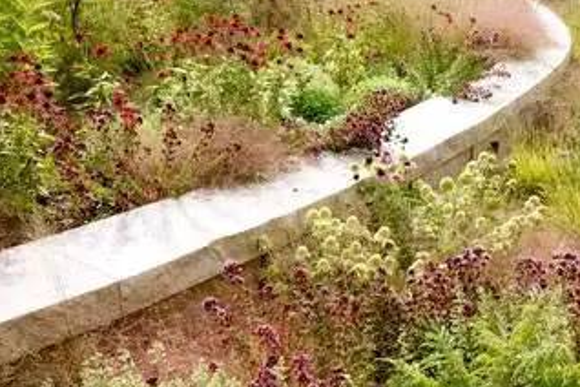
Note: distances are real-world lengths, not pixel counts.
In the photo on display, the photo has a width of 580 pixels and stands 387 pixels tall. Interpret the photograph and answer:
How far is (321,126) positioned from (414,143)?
0.53m

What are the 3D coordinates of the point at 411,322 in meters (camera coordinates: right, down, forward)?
(0.45, 0.47, 3.14)

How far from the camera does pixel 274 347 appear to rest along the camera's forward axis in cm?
298

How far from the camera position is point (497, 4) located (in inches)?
287

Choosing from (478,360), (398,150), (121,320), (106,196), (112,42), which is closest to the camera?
(478,360)

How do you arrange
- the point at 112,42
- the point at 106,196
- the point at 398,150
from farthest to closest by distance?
the point at 112,42, the point at 398,150, the point at 106,196

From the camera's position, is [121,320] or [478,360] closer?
[478,360]

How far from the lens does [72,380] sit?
2.97 m

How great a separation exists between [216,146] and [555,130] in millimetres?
2931

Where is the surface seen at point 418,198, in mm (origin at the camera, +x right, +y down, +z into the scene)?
(656, 23, 4319)

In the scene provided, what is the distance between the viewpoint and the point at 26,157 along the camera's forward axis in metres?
3.69

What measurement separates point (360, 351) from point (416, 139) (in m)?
1.92

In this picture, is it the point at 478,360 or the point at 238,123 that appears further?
the point at 238,123

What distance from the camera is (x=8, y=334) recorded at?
9.23ft

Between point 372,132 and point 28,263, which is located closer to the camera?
point 28,263

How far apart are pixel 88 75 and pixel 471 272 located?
2.87 m

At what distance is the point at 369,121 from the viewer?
4.68 metres

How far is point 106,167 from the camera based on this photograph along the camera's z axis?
4.02m

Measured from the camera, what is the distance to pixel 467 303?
3.04 meters

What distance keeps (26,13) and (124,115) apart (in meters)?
1.11

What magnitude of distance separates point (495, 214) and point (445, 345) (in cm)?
207

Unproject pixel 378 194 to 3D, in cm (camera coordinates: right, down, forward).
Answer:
(43, 0, 411)

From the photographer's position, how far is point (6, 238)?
11.7ft
